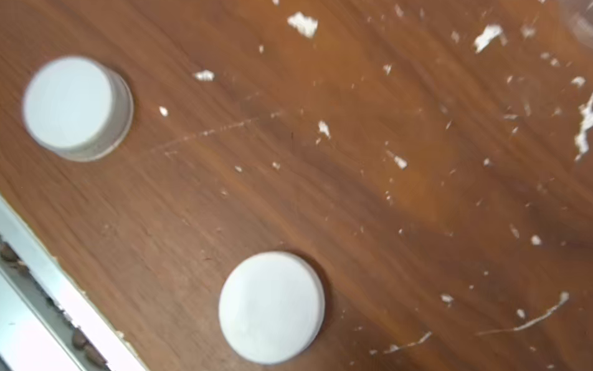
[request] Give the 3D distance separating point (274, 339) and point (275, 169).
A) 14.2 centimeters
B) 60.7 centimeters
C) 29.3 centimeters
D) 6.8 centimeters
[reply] D) 6.8 centimeters
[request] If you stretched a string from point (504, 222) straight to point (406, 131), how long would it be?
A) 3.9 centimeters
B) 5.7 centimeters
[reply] B) 5.7 centimeters
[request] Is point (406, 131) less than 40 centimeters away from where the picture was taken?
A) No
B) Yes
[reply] B) Yes
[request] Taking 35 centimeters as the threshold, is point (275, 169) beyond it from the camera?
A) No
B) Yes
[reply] A) No
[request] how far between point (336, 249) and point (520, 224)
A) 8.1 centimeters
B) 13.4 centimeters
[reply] A) 8.1 centimeters
